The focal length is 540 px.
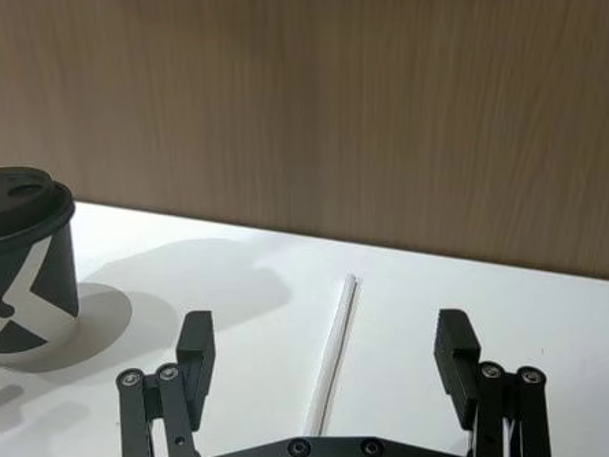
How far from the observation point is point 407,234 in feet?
1.456

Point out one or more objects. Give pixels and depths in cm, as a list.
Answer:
- straw (331,345): 34.9 cm

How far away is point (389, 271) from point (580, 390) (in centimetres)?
15.4

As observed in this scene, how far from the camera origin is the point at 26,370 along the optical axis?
0.328 metres

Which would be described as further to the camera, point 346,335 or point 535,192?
point 535,192

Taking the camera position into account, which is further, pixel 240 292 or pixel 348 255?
pixel 348 255

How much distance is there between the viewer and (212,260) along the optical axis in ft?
1.442

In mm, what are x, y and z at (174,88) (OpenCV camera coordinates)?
(-109, -117, 443)

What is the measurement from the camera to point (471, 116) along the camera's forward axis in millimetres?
381

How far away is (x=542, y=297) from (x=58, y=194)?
336 mm

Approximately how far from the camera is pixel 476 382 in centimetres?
15.2

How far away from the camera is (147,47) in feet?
1.415

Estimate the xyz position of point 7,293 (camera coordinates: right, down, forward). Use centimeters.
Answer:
(-16.9, 3.7, 30.0)

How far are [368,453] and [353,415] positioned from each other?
0.196 m

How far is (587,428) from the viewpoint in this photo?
0.963 ft

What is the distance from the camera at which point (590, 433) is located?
29.2 centimetres

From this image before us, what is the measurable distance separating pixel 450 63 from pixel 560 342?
7.83 inches

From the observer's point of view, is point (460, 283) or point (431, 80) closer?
point (431, 80)
